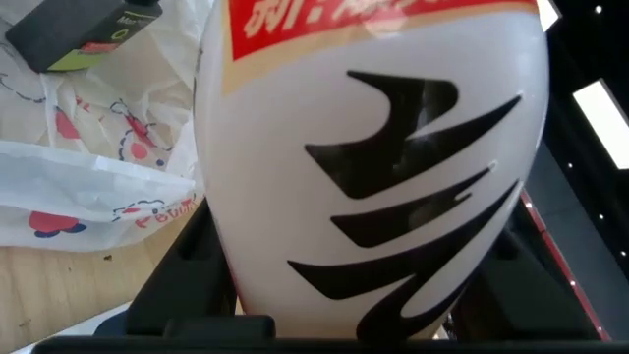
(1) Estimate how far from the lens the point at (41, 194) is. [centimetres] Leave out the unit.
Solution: 18
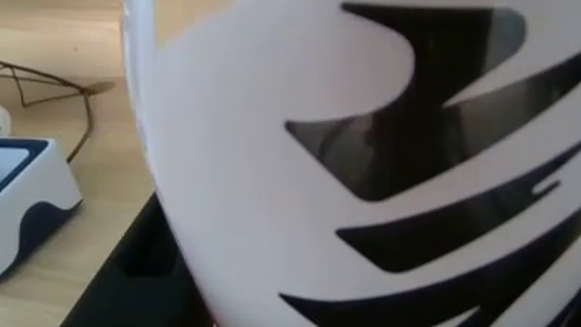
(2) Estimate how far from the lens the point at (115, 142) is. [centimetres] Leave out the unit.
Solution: 57
